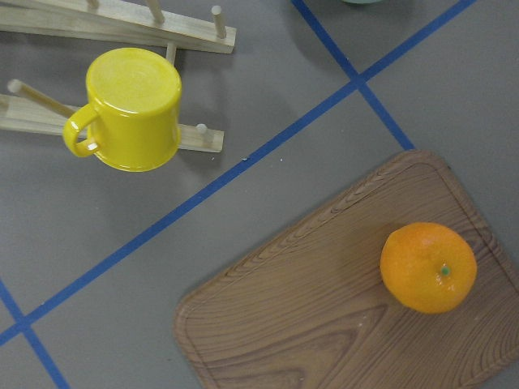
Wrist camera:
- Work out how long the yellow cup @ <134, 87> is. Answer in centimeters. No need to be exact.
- 10 cm
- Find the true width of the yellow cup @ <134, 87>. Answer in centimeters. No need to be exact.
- 7 cm
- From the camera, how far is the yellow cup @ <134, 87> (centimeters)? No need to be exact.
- 27 cm
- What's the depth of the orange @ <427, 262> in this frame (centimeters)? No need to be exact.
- 29 cm
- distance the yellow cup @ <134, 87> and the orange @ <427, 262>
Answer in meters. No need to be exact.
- 0.26 m
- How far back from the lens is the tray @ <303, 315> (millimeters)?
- 347 mm
